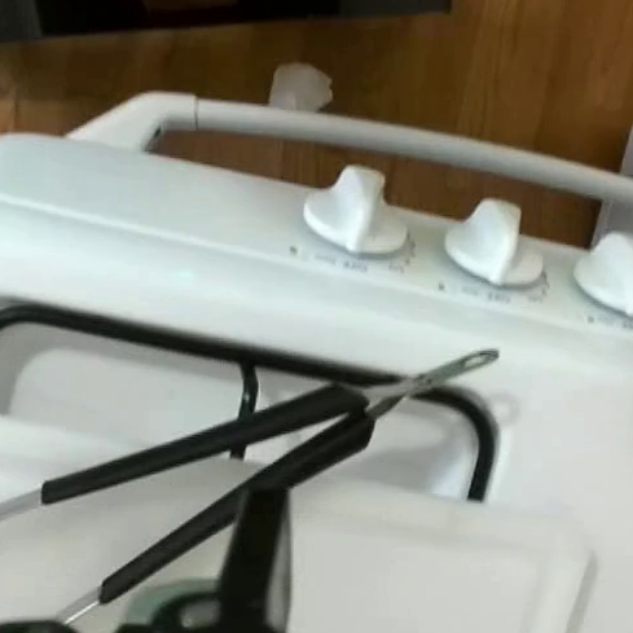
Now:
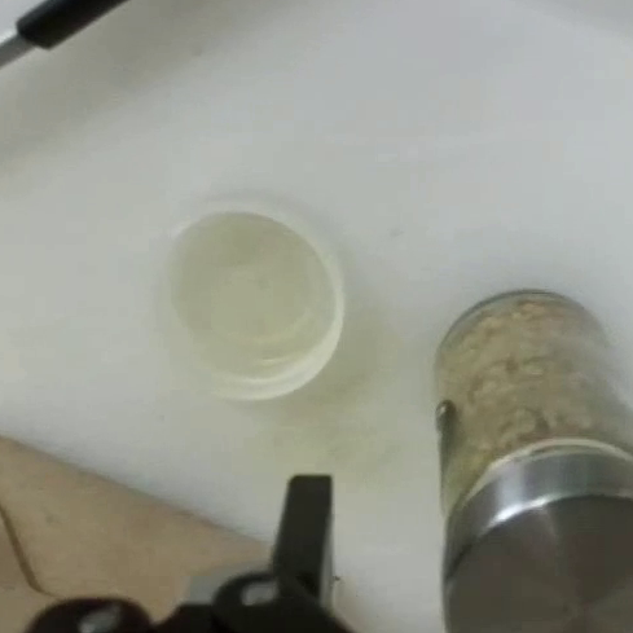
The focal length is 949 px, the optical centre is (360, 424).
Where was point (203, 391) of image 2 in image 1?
out of view
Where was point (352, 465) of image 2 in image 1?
out of view
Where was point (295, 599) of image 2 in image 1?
on the gripper
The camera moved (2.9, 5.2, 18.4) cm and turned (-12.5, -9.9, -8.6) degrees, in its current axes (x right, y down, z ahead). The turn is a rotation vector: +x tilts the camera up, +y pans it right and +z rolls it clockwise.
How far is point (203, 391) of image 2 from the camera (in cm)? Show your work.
Match in image 1: out of view, so can't triangulate
Depth by eye ≈ 24.3 cm
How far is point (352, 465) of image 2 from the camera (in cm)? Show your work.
Match in image 1: out of view, so can't triangulate
Depth by eye ≈ 25.1 cm
